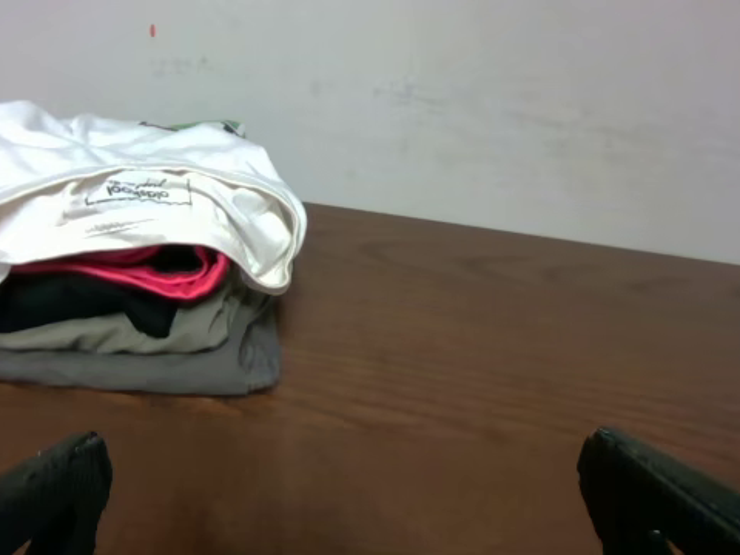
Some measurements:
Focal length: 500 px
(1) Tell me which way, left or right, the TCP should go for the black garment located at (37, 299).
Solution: left
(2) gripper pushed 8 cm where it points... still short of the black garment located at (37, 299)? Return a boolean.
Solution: true
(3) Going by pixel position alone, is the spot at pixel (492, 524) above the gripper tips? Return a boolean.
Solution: false
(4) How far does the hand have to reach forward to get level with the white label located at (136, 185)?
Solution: roughly 21 cm
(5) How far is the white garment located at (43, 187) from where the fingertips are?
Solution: roughly 25 cm
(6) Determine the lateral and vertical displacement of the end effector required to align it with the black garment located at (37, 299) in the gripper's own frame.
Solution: left: 18 cm; down: 7 cm
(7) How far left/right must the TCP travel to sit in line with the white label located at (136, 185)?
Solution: left: 12 cm
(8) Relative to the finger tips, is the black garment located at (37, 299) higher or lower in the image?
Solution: higher
